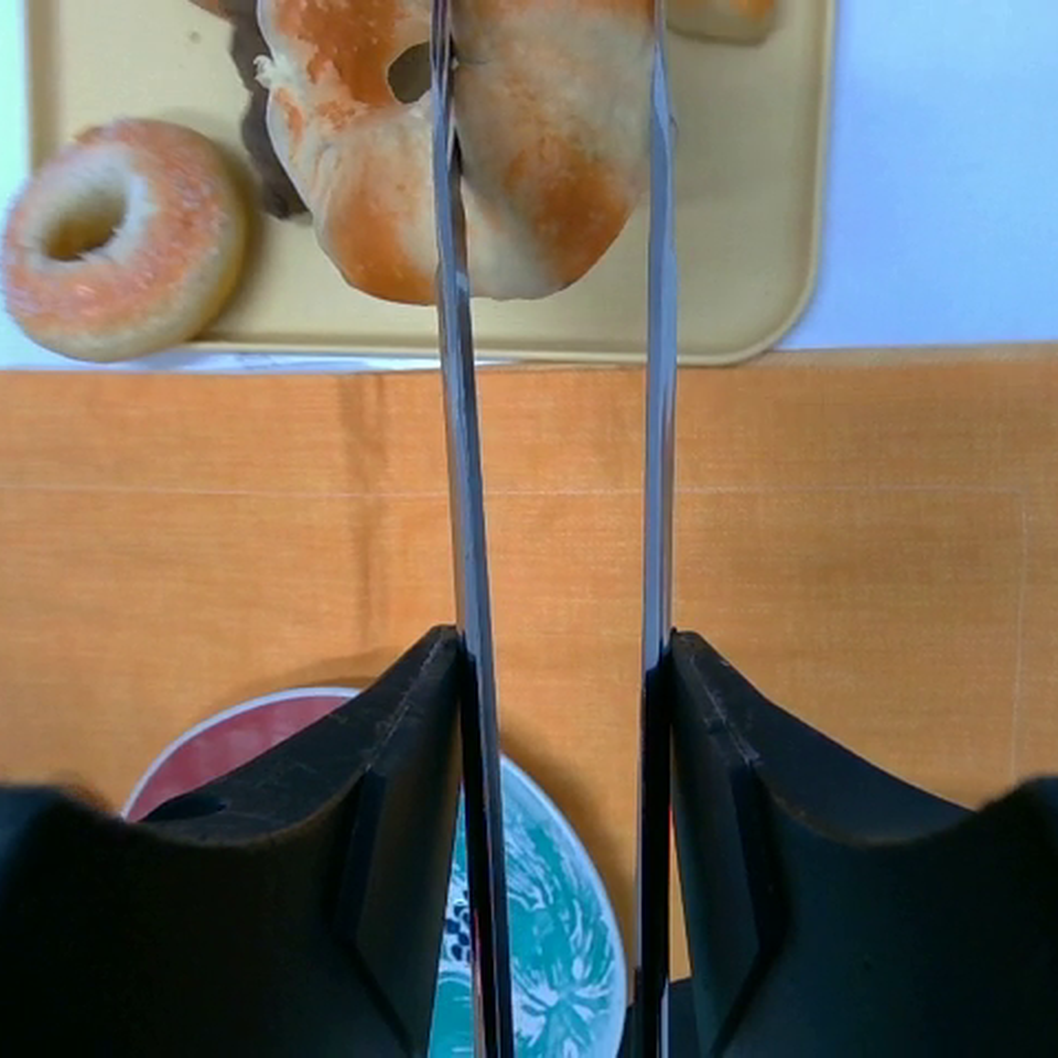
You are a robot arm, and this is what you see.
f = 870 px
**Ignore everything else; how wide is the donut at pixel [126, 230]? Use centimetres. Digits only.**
9.0

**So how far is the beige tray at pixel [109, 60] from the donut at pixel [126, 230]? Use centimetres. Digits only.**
9.0

